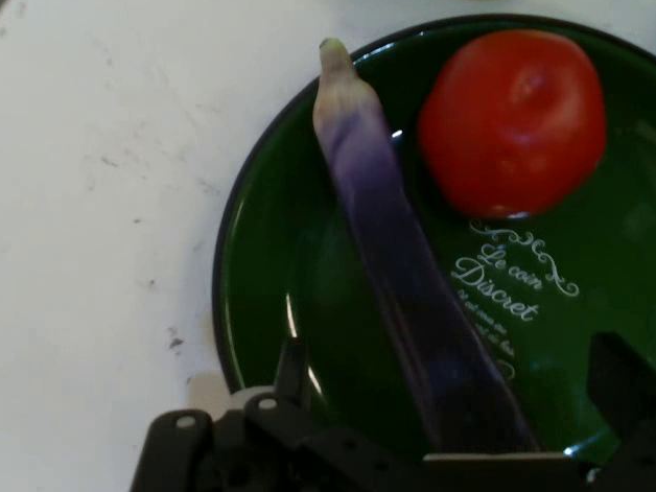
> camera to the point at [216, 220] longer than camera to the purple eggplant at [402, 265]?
Yep.
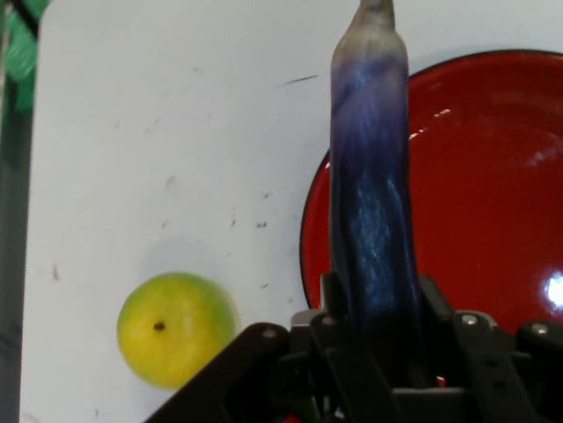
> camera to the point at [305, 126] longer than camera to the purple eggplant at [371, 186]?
Yep.
